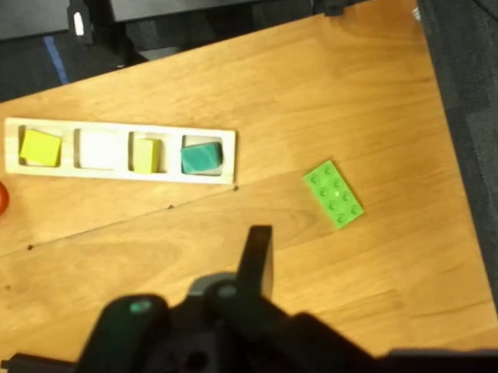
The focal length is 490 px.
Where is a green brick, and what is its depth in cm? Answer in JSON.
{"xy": [334, 194], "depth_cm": 48.2}
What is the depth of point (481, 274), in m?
0.520
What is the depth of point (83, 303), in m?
0.494
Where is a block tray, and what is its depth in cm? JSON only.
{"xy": [169, 177], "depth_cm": 47.5}
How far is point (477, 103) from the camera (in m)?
1.395
